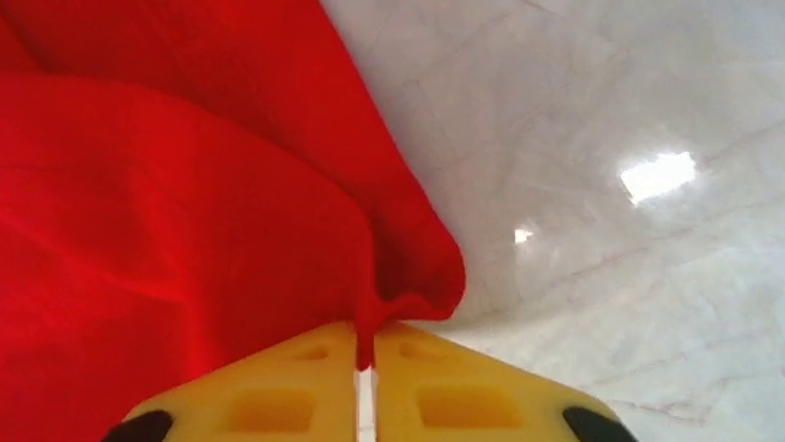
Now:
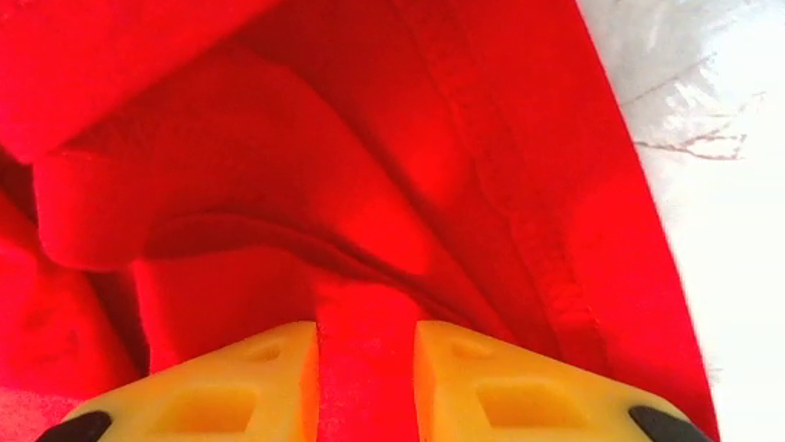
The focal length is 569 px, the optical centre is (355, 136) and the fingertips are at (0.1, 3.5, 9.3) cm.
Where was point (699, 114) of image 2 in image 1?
[677, 388]
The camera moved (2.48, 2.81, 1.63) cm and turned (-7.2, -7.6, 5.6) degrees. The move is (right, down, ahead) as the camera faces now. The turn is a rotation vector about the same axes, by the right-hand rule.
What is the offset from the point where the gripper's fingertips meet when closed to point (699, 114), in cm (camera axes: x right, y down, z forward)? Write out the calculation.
In image 1: (677, 388)
Lens distortion: small
With the camera's turn undone = (677, 388) rotated by (7.2, 7.6, -5.6) degrees = (789, 288)
Disparity in y = 288 - 114 = 174 px
Pixels from centre = 288 - 136 = 152 px
Depth = (focal length * move down - pixels from centre * move ahead) / disparity = (569 * 2.81 - 152 * 1.63) / 174 = (1598.89 - 247.76) / 174 = 1351.13 / 174 = 7.8 cm
Right of the camera = (x - centre x) * depth / focal length = (699 - 355) * 7.8 / 569 = 4.7 cm
Down from the camera = (y - centre y) * depth / focal length = (114 - 136) * 7.8 / 569 = -0.3 cm
Offset = (right, down, depth) - fingertips = (4.7, -0.3, 7.8) - (0.1, 3.5, 9.3) = (4.6, -3.8, -1.5) cm
Between the fingers? no
